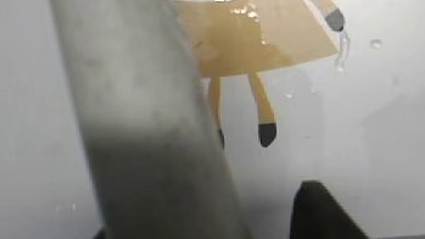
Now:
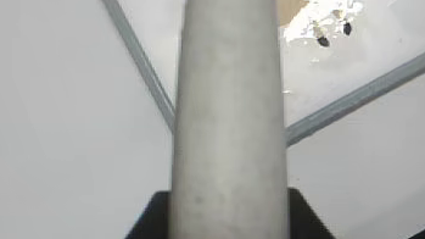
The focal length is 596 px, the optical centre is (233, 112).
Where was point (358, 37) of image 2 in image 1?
[285, 156]
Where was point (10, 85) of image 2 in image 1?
out of view
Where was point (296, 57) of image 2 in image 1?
hidden
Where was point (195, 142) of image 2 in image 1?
moved
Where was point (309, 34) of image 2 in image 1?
hidden
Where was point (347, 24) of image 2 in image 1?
[270, 127]
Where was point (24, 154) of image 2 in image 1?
out of view
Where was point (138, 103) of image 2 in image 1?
out of view
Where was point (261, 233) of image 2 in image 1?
moved
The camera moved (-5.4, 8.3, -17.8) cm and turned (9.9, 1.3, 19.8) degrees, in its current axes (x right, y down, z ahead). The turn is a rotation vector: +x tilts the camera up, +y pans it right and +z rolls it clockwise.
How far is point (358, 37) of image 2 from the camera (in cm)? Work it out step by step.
In image 1: (285, 156)
Lens distortion: small
Without the rotation = (285, 156) rotated by (-9.9, -1.3, -19.8) degrees = (303, 241)
Shift in y = 241 - 37 = 204 px
Pixels from centre = 241 - 112 = 129 px
Depth = (focal length * move down - pixels from centre * move ahead) / shift = (596 * 8.3 - 129 * (-17.8)) / 204 = (4946.8 - (-2296.2)) / 204 = 7243 / 204 = 35.5 cm
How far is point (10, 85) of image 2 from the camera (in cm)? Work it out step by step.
In image 1: out of view, so can't triangulate
Depth by eye ≈ 38.0 cm
